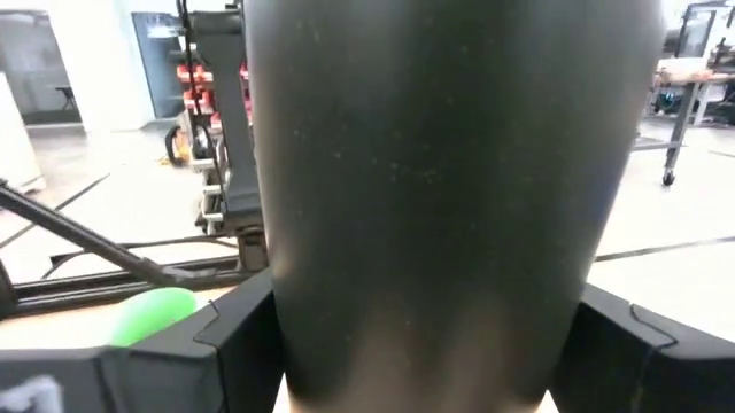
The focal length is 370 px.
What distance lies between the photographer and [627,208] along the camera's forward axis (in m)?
2.87

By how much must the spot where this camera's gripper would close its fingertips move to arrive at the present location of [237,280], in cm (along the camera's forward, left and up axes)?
(49.0, 22.4, -9.8)

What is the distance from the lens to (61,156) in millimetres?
4296

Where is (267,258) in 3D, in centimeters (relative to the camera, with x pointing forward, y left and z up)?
(60.6, 16.7, -8.2)

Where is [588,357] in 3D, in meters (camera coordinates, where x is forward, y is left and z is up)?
(0.072, -0.043, -0.029)

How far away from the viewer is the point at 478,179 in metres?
0.05

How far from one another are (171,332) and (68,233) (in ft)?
1.95

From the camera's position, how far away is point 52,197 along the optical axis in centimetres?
333.6

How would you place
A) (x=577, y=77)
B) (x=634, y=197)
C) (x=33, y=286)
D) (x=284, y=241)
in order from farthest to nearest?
1. (x=634, y=197)
2. (x=33, y=286)
3. (x=284, y=241)
4. (x=577, y=77)

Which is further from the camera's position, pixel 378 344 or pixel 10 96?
pixel 10 96

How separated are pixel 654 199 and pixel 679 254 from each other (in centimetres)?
98.1

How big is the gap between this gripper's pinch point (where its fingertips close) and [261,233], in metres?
0.53

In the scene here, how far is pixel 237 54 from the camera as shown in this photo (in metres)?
0.54

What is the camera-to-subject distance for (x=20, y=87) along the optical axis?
4203 millimetres

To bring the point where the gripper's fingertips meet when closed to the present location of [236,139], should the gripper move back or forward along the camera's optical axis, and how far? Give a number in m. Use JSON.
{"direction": "forward", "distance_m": 0.447}

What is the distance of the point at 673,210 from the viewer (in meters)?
2.79

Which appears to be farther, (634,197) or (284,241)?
(634,197)

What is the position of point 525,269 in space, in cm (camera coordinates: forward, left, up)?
(5.7, -2.4, -0.9)

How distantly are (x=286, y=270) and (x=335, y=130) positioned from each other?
30 millimetres

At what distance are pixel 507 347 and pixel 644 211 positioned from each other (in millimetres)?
3420

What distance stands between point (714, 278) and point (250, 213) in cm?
251.7

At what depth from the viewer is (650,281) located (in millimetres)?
1977

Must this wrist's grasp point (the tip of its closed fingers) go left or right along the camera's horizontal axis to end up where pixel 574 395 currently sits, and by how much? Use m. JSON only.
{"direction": "right", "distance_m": 0.032}

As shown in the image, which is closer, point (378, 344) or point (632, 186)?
point (378, 344)

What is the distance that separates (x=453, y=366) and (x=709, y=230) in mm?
3320

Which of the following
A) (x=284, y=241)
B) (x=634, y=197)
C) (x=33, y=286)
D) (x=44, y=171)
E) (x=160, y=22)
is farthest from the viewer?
(x=160, y=22)

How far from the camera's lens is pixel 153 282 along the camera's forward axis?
56.6cm
